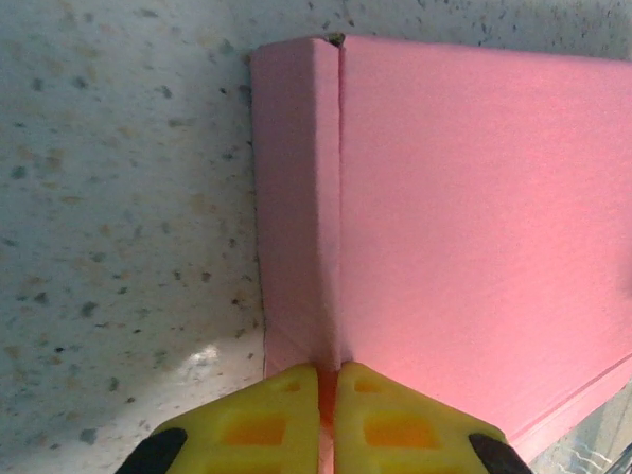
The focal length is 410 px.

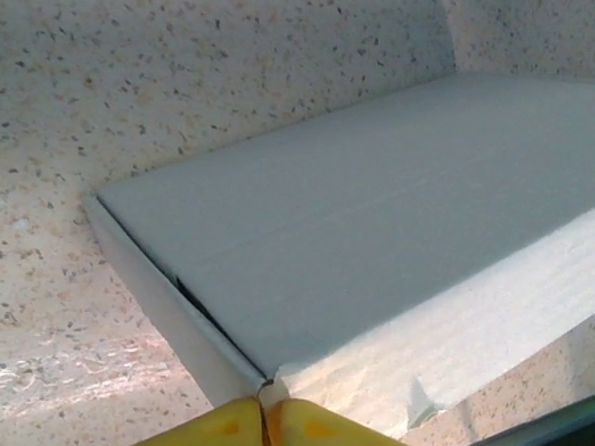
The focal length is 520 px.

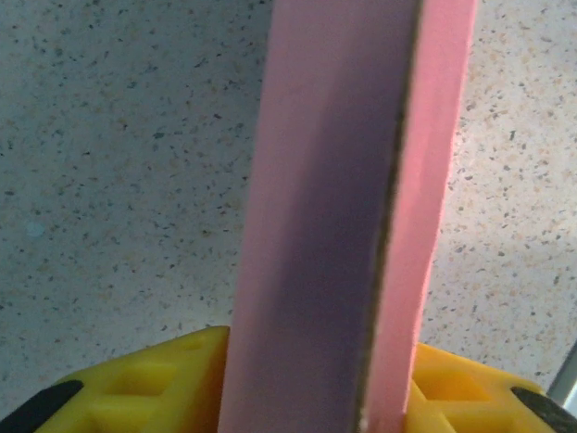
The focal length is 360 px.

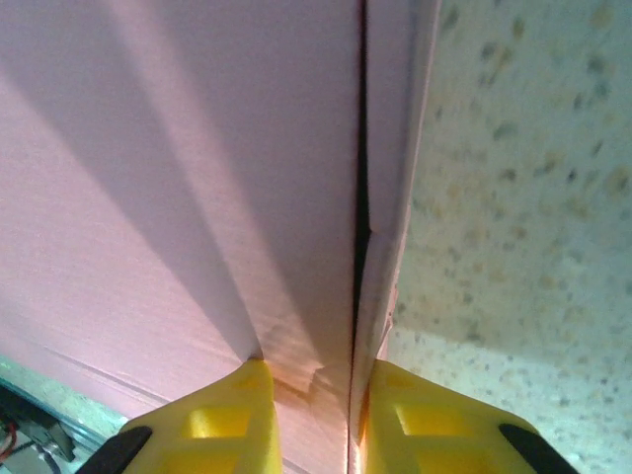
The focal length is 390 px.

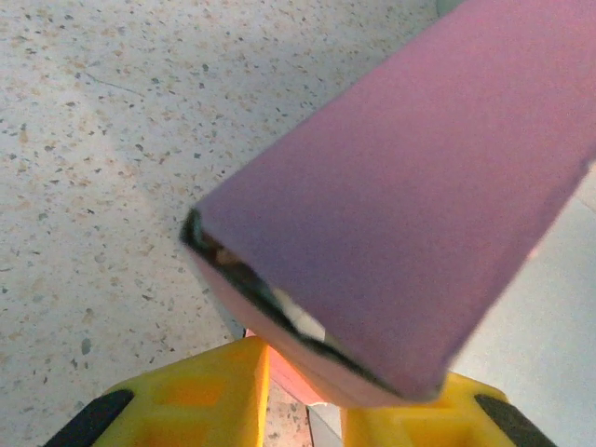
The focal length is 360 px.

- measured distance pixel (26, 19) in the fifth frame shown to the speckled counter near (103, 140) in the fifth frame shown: 73 millimetres
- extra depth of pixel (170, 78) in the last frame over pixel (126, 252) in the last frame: 33 millimetres
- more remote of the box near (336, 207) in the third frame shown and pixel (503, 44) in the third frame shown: pixel (503, 44) in the third frame shown
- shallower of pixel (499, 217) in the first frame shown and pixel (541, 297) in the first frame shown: pixel (499, 217) in the first frame shown
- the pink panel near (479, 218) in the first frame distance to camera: 101 millimetres
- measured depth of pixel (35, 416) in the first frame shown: 79 millimetres
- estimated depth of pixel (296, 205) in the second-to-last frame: 84 millimetres
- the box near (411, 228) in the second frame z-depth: 134 millimetres
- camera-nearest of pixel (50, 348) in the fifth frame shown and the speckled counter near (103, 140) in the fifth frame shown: pixel (50, 348) in the fifth frame shown
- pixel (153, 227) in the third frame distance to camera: 175 millimetres
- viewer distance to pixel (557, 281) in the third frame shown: 201 millimetres
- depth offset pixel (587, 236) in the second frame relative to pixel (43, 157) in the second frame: -41 millimetres
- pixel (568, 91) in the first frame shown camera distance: 107 millimetres
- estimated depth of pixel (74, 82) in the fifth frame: 167 millimetres
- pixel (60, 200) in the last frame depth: 148 millimetres
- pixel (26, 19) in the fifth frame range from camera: 171 millimetres
